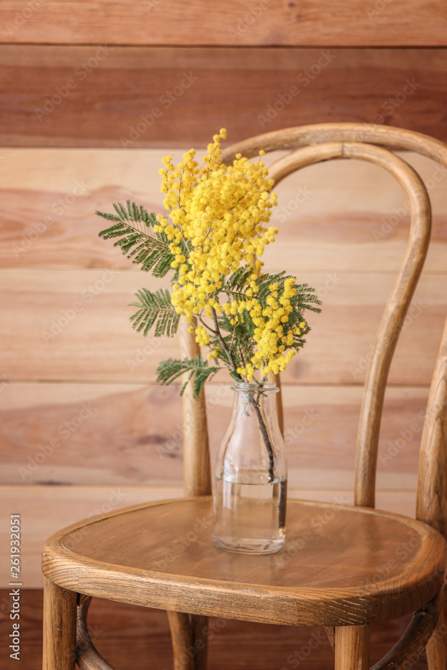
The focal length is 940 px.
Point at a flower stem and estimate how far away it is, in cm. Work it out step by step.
Location: (254, 400)
Opposite edges: (212, 309), (273, 478)
Size in pixels = √((273 − 212)² + (478 − 309)²) = 180 px
True size ≈ 18.6 cm
Distance from the camera = focal length × true size ÷ size in pixels = 940 × 18.6 ÷ 180 = 97.1 cm
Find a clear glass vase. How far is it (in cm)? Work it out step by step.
Location: (250, 476)
Opposite edges: (246, 552), (256, 384)
Size in pixels = √((256 − 246)² + (552 − 384)²) = 168 px
True size ≈ 17.3 cm
Distance from the camera = focal length × true size ÷ size in pixels = 940 × 17.3 ÷ 168 = 96.8 cm
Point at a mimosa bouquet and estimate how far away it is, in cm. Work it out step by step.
Location: (215, 269)
Opposite edges: (171, 157), (251, 382)
Size in pixels = √((251 − 171)² + (382 − 157)²) = 239 px
True size ≈ 24.5 cm
Distance from the camera = focal length × true size ÷ size in pixels = 940 × 24.5 ÷ 239 = 96.4 cm
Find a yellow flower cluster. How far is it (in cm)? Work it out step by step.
Location: (214, 223)
Opposite edges: (198, 340), (224, 130)
Size in pixels = √((224 − 198)² + (340 − 130)²) = 212 px
True size ≈ 21.4 cm
Distance from the camera = focal length × true size ÷ size in pixels = 940 × 21.4 ÷ 212 = 94.9 cm
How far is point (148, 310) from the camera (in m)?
1.002
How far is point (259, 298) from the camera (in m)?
0.957
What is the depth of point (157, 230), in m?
0.964
